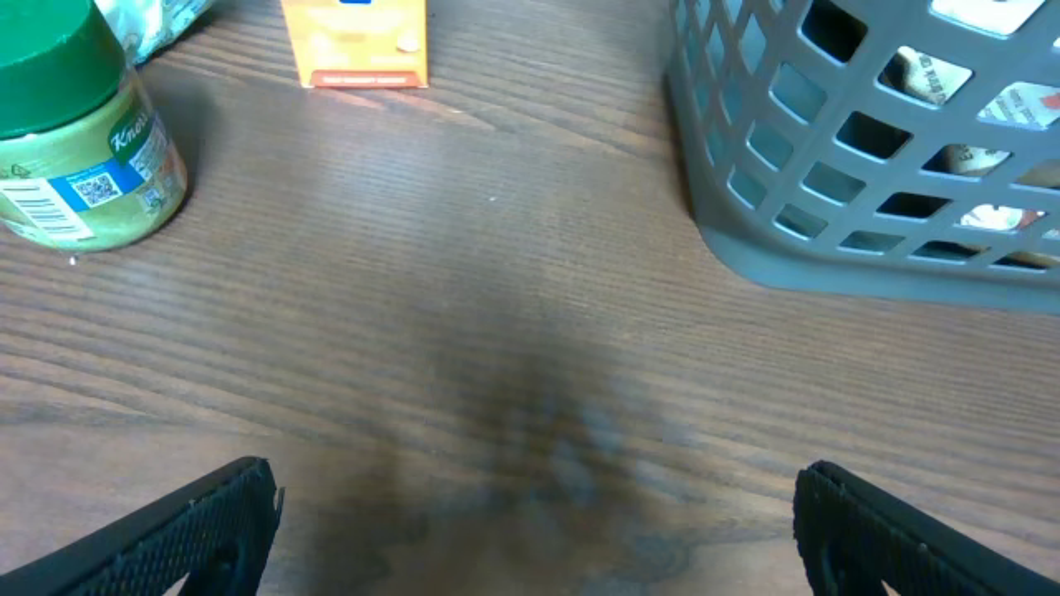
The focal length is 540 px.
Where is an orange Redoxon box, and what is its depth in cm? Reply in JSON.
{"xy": [358, 38], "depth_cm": 27.0}
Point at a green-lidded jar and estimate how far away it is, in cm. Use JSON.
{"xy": [93, 176], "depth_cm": 19.1}
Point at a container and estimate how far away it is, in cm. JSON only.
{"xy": [837, 207], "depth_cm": 21.6}
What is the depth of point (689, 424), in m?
0.213
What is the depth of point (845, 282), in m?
0.258
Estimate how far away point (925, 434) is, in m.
0.226
